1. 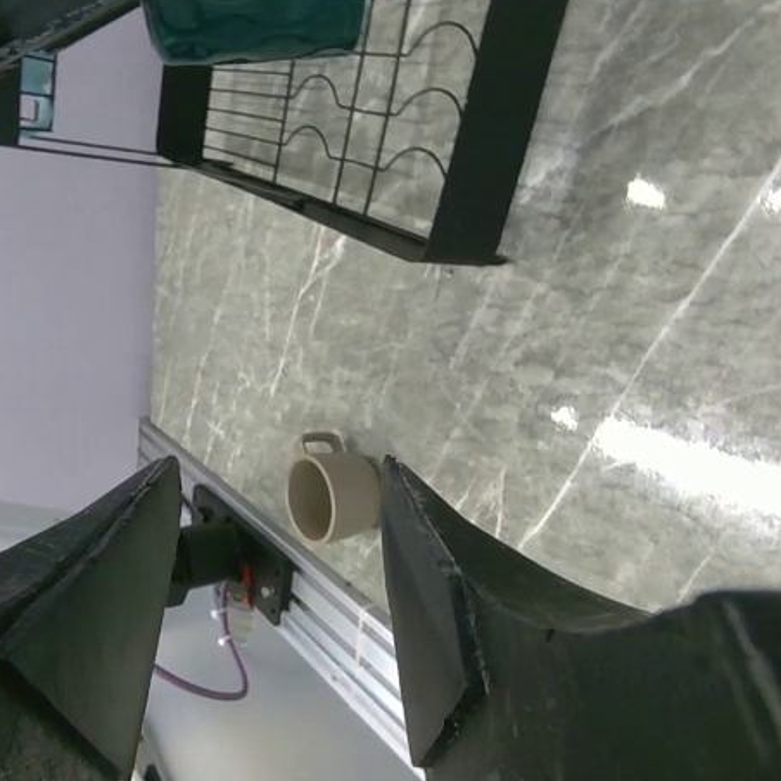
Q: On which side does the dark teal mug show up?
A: left
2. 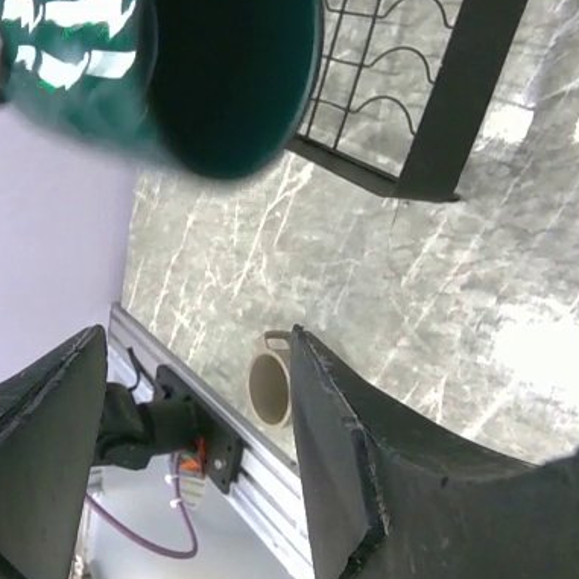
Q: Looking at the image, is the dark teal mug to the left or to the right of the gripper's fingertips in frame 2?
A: left
